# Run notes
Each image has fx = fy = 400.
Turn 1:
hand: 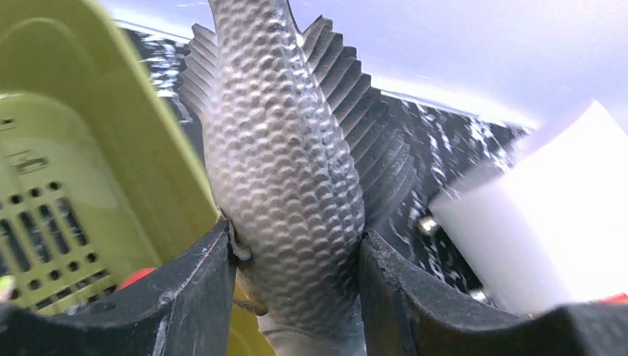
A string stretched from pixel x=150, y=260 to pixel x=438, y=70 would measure 54.7 cm.
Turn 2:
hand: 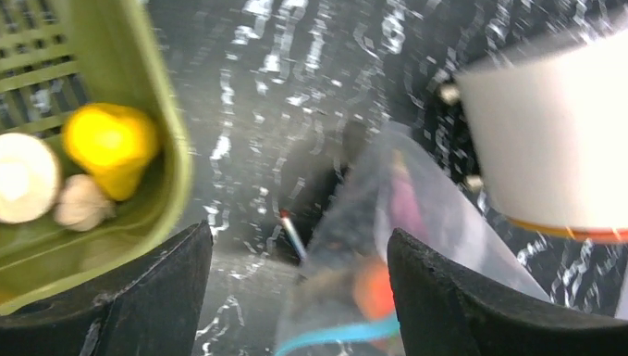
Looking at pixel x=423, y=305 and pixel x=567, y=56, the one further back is pixel x=567, y=56.
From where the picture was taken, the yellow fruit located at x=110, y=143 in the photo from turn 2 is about 31.2 cm away.
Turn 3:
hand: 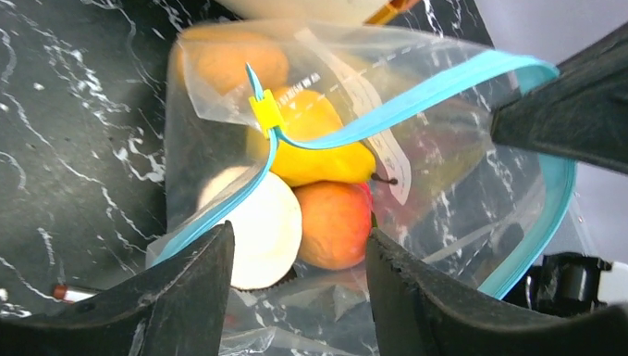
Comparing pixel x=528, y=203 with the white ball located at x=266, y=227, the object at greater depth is the white ball located at x=266, y=227.
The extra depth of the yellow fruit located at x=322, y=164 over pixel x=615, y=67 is 13.9 cm.
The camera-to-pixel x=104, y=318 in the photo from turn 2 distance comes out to 7.1 cm.
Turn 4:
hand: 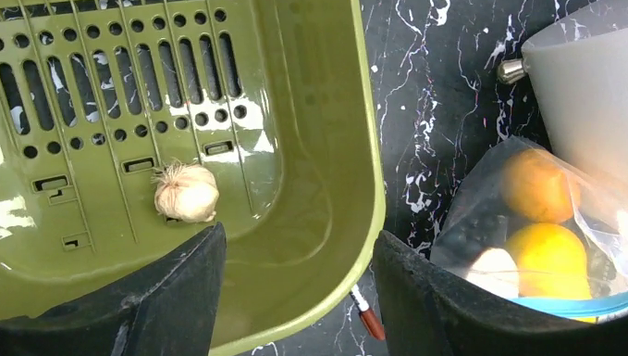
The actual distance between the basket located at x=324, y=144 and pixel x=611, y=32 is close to 21.8 cm.
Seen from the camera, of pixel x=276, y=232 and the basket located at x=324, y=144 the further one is pixel x=276, y=232.
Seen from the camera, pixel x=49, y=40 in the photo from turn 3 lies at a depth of 28.8 cm.
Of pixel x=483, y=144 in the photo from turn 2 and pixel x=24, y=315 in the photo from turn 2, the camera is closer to pixel x=24, y=315 in the photo from turn 2.
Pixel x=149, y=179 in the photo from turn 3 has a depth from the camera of 31.9 cm.
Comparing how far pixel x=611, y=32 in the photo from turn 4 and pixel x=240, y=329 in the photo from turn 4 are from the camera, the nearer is pixel x=240, y=329 in the photo from turn 4.
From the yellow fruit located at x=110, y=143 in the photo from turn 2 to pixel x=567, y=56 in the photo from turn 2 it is 37.8 cm.
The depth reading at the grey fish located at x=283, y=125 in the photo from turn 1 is 11.8 cm.
